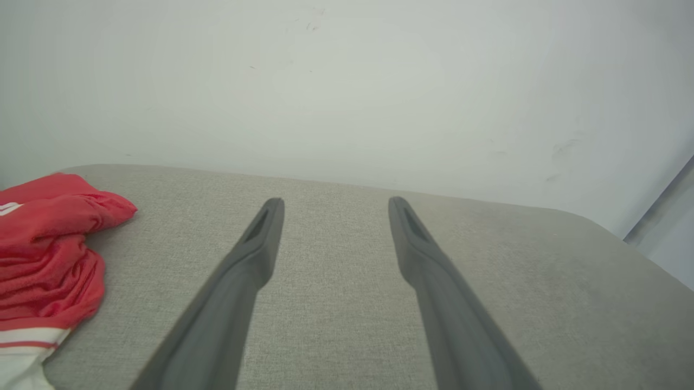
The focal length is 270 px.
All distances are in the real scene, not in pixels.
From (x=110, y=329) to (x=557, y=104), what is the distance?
36.15 inches

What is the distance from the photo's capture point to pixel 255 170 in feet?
2.073

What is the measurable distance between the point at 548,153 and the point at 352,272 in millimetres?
727

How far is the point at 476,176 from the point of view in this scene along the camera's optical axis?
28.52 inches

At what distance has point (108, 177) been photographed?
0.384 m

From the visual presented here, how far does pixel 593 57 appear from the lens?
2.007ft

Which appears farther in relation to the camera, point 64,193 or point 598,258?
point 598,258

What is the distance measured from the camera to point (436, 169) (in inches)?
27.48

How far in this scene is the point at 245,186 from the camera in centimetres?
43.0

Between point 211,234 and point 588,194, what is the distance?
106.3cm

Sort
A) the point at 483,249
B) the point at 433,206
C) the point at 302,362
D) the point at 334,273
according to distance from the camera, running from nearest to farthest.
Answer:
the point at 302,362 → the point at 334,273 → the point at 483,249 → the point at 433,206

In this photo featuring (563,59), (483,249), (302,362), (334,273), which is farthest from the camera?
(563,59)

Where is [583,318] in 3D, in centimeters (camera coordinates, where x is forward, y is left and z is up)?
(30.2, -28.7, -15.9)

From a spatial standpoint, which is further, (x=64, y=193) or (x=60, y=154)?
(x=60, y=154)

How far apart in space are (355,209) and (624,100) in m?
0.834

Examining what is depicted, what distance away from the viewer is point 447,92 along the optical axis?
1.987 ft

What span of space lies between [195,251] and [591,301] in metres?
0.494

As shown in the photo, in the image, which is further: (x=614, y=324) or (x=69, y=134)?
(x=69, y=134)

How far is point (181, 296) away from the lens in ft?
0.768

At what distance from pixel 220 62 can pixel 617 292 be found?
0.773 metres

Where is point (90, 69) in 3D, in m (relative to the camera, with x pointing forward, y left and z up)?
(0.492, 0.494, 0.228)

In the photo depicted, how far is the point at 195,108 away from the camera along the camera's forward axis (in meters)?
0.552

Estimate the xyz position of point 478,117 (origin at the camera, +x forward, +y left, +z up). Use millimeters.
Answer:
(645, -329, 169)
